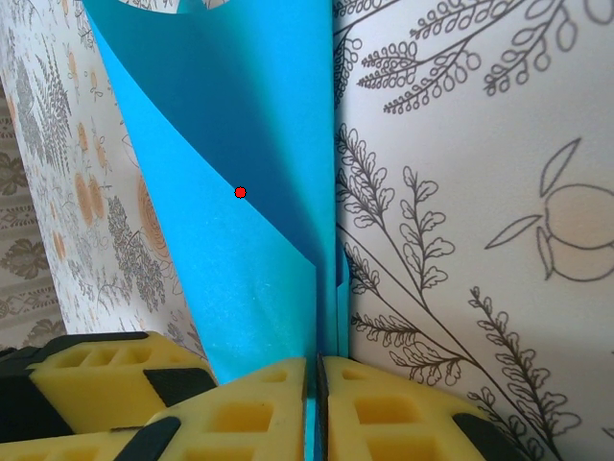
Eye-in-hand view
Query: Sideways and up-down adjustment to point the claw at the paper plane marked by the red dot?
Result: left 1.7 centimetres, up 4.2 centimetres
